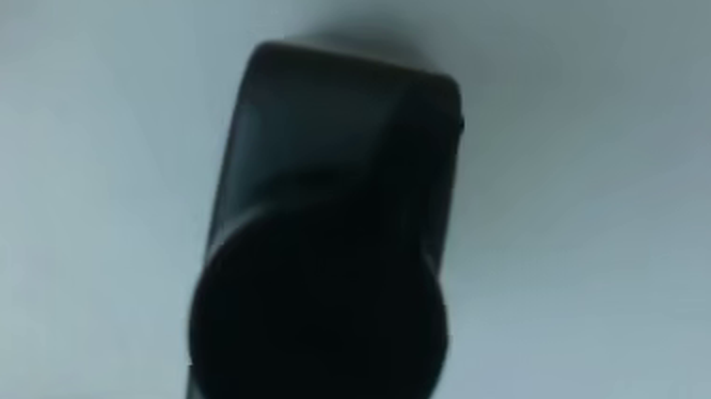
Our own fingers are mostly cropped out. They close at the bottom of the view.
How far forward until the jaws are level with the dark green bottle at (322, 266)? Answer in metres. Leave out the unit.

0.024

